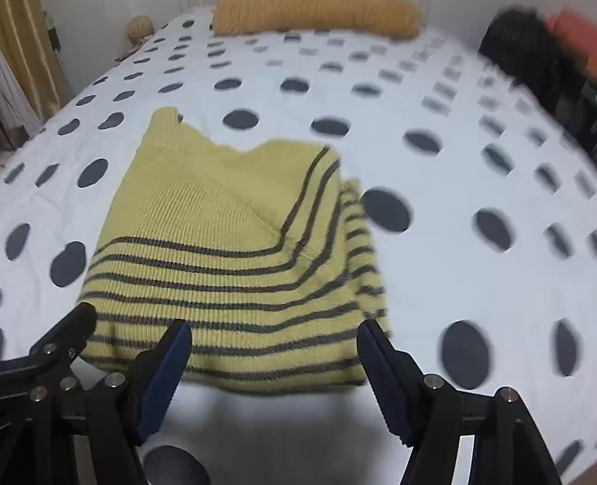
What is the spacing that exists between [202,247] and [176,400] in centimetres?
12.6

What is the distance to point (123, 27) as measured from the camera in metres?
1.235

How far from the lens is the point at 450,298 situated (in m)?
0.241

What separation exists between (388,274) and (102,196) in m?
0.371

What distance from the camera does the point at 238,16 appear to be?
2.789 ft

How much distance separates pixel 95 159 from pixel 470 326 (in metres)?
0.566

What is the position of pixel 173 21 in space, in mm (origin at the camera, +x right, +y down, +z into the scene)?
(-583, -1101, 995)

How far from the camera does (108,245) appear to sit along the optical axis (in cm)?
20.4

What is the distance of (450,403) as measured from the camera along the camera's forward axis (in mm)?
65

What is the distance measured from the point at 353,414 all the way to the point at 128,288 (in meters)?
0.191

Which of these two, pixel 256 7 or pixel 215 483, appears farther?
pixel 256 7

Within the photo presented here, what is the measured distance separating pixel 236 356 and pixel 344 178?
0.800 ft

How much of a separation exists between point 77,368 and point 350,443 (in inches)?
9.80

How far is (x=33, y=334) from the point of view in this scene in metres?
0.199

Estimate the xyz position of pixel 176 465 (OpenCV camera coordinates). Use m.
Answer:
(-0.089, 0.171, 0.154)

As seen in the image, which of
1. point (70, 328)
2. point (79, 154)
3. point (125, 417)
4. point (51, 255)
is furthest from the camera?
point (79, 154)

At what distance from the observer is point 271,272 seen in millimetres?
202

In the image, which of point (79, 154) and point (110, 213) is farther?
point (79, 154)

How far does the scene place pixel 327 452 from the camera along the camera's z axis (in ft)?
0.552

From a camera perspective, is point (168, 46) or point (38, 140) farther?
point (168, 46)

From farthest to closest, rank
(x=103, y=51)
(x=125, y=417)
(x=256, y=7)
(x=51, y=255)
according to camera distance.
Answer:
(x=103, y=51)
(x=256, y=7)
(x=51, y=255)
(x=125, y=417)

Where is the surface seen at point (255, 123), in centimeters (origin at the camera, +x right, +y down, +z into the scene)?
(-6.4, -18.8, 41.9)

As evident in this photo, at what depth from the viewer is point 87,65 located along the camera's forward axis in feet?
4.276
